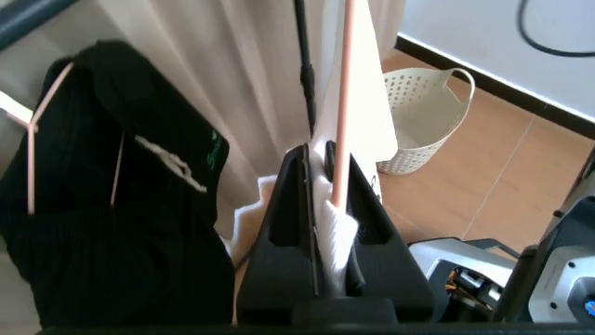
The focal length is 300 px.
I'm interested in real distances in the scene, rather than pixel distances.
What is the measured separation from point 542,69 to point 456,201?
648 millimetres

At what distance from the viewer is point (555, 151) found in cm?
135.5

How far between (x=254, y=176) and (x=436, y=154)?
86.6 centimetres

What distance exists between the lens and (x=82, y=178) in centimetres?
35.8

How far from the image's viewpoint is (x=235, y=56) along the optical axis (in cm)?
75.5

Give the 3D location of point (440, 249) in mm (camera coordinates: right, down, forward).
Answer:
(482, 279, 995)

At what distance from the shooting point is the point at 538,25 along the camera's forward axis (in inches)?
44.64

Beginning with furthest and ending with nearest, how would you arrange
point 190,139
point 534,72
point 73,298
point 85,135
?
1. point 534,72
2. point 190,139
3. point 85,135
4. point 73,298

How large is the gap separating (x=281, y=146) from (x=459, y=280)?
0.843 m

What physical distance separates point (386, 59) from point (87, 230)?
1.698 meters

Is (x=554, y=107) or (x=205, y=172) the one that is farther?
(x=554, y=107)

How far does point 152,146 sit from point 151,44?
273 millimetres

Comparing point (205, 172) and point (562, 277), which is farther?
point (205, 172)

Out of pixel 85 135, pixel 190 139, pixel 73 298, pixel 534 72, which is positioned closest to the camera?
pixel 73 298

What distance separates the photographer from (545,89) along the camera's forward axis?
4.260 ft

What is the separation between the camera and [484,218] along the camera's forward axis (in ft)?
4.213

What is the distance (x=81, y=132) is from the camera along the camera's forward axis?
36.3 cm

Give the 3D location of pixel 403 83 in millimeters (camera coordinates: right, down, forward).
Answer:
(475, -367, 1328)

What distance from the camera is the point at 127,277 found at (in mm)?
338

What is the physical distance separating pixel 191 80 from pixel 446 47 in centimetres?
131.7

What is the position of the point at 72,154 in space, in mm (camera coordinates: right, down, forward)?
(-262, -13, 348)

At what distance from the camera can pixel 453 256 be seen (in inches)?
38.75

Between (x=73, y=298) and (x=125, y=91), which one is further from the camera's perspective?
(x=125, y=91)
